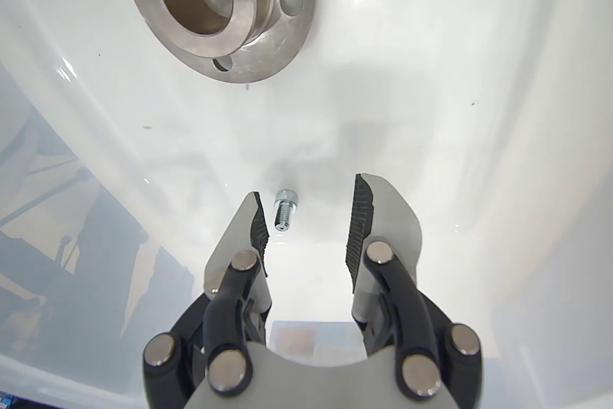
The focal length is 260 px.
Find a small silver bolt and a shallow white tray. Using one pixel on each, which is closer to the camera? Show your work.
Small silver bolt: pixel (282, 211), depth ≈ 13.6 cm
Shallow white tray: pixel (532, 138), depth ≈ 10.9 cm
Comparison: 10.9 < 13.6
Closer: shallow white tray
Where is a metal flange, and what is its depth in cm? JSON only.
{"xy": [220, 0], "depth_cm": 7.7}
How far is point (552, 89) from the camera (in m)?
0.093
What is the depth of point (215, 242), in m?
0.180
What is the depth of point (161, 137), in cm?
11.9
